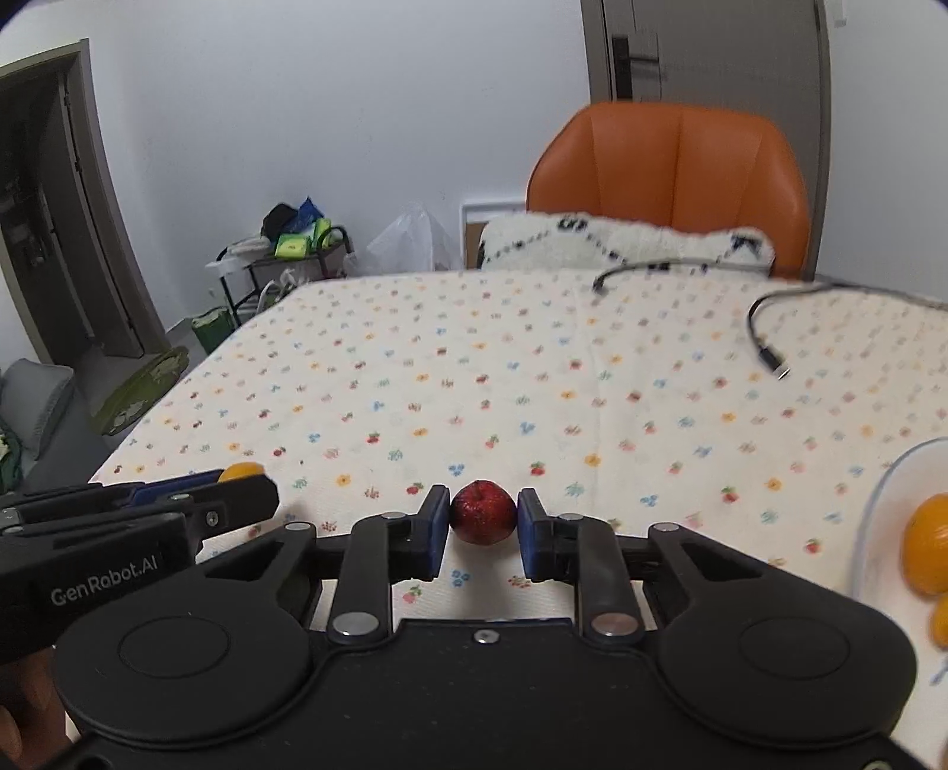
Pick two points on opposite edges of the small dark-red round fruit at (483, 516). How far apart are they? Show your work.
Physical size ~ 2.2 cm
Edge pixels: (483, 480), (483, 546)
Size in pixels = 546 - 480 = 66 px
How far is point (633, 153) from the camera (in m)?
0.651
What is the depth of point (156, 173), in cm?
167.2
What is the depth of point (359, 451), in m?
0.224
